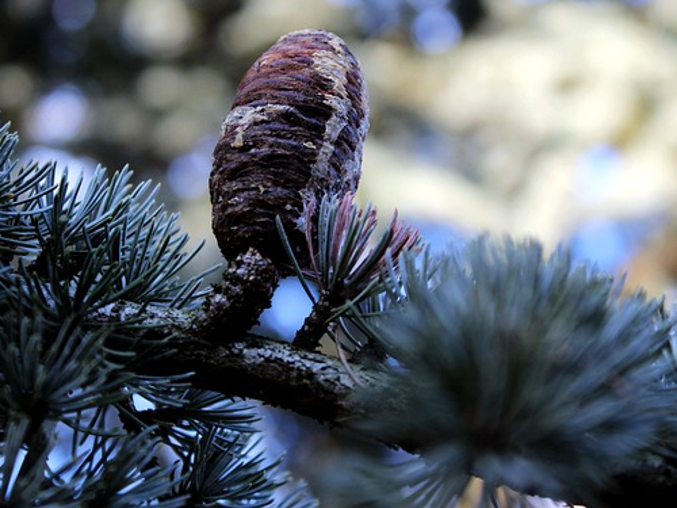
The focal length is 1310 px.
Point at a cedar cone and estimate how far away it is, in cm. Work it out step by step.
Location: (289, 144)
Opposite edges: (229, 260), (332, 35)
Size in the image = sqrt((332 - 229)**2 + (260 - 35)**2) = 247 px
Physical size ~ 7.3 cm
Depth = focal length * physical size / size in the image = 1310 * 7.3 / 247 = 38.7 cm
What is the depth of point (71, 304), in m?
0.370
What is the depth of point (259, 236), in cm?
37.5
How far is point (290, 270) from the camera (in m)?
0.384
